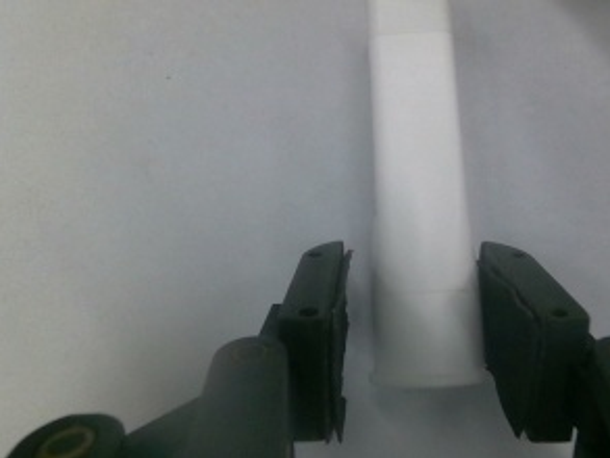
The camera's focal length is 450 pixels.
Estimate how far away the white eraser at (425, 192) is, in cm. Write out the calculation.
True span: about 1.6 cm
Opposite edges: (377, 195), (464, 191)
Span in the image = sqrt((464 - 377)^2 + (195 - 191)^2) = 87 px
Distance from the camera = focal length * true span / span in the image = 450 * 1.6 / 87 = 8.3 cm
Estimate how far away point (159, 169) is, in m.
0.121
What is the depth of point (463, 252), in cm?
8.1
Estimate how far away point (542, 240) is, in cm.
11.5
